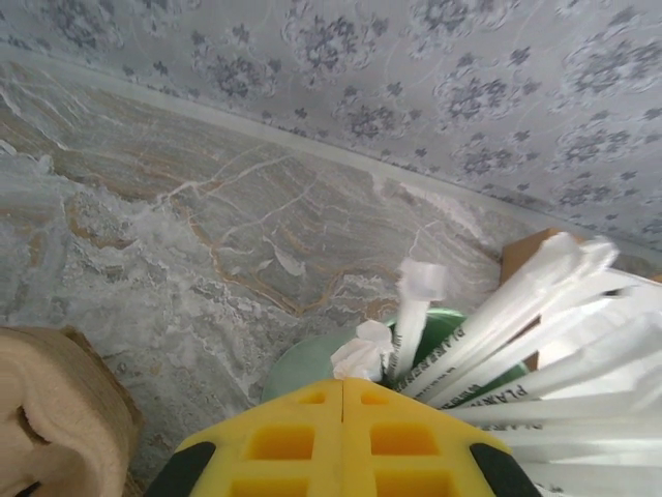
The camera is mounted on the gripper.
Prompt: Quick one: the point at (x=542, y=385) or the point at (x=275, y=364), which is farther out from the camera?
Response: The point at (x=275, y=364).

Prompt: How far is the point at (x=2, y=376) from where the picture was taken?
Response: Approximately 154 mm.

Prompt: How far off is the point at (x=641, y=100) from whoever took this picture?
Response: Approximately 280 mm.

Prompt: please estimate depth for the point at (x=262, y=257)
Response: Approximately 320 mm.

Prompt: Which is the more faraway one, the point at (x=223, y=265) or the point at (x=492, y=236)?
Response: The point at (x=492, y=236).

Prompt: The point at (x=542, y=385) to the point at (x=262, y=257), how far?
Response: Approximately 214 mm.

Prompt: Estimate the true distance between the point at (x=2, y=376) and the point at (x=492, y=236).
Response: Approximately 377 mm.

